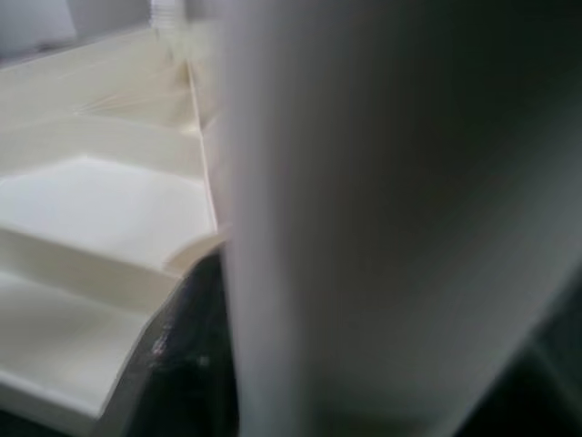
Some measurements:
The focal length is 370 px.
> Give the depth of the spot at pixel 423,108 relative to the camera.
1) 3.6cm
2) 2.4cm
1) 3.6cm
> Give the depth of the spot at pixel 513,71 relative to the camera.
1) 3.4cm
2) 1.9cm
1) 3.4cm
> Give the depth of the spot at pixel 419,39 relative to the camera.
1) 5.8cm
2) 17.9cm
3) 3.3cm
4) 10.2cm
3) 3.3cm
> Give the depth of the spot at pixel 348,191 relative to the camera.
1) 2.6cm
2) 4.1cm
2) 4.1cm
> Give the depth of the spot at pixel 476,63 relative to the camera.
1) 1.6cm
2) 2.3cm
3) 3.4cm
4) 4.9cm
3) 3.4cm
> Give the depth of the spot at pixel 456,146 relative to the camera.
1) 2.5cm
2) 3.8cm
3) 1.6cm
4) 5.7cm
2) 3.8cm
